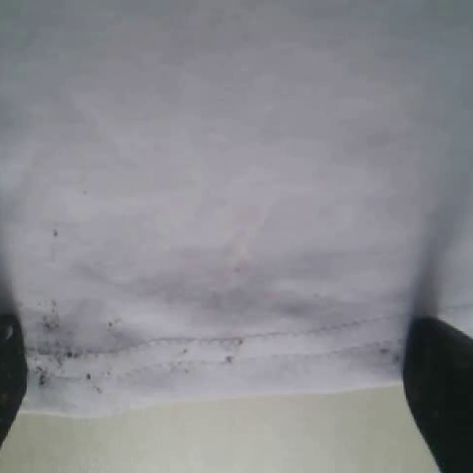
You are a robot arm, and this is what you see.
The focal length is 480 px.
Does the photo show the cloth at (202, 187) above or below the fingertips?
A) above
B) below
A
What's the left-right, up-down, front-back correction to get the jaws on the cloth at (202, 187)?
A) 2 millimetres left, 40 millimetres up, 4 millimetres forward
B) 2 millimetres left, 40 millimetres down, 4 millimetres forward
A
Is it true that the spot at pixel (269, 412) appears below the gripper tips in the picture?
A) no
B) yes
B
